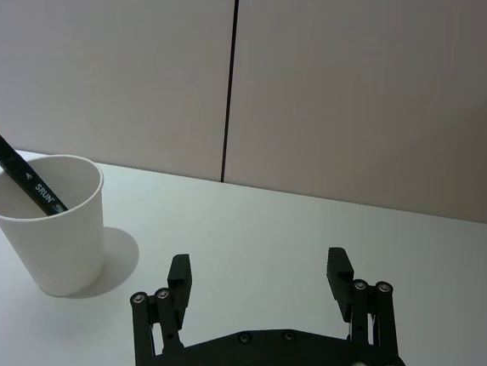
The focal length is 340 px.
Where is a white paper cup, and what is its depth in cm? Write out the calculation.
Position in the image: (59, 247)
Edges: (15, 249), (101, 188)
Size in pixels = √((101 − 15)² + (249 − 188)²) = 105 px
Actual size ≈ 8.2 cm
Depth = focal length × actual size / size in pixels = 340 × 8.2 / 105 = 26.6 cm
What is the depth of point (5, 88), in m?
0.439
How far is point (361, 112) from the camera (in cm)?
40.0
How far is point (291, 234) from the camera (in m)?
0.420
